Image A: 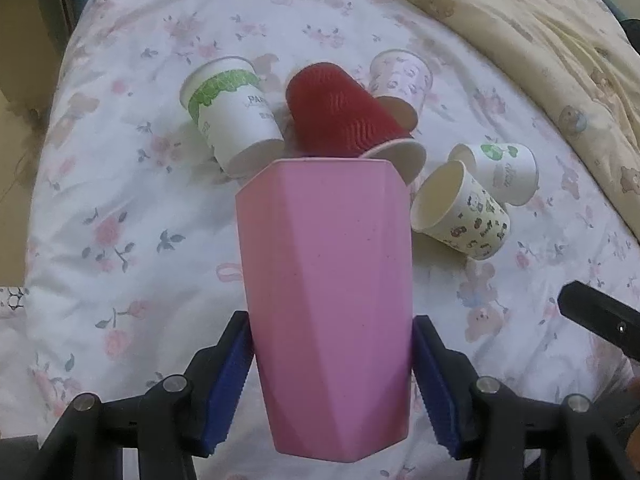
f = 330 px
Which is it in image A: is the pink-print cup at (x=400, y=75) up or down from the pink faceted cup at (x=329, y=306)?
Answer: up
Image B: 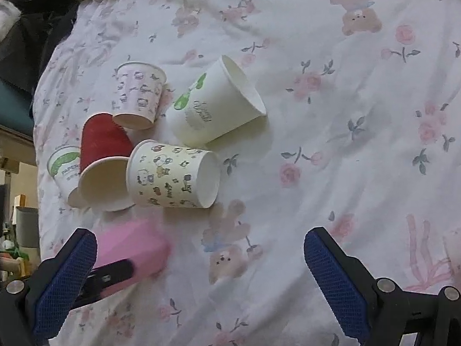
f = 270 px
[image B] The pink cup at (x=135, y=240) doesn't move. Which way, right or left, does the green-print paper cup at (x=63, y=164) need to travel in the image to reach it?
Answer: right
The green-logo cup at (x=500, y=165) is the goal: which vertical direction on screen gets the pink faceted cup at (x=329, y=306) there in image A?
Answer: up
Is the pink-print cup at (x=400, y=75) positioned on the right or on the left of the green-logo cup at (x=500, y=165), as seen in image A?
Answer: left
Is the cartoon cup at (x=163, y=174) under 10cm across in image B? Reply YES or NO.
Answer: YES
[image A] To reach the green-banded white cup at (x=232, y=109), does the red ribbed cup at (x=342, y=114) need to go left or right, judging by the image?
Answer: left
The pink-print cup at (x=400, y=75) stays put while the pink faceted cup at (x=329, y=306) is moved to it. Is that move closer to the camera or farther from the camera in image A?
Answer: farther
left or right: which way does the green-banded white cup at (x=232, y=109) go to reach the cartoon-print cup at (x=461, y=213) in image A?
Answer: right
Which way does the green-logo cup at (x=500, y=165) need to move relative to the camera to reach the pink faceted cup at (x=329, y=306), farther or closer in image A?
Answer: closer
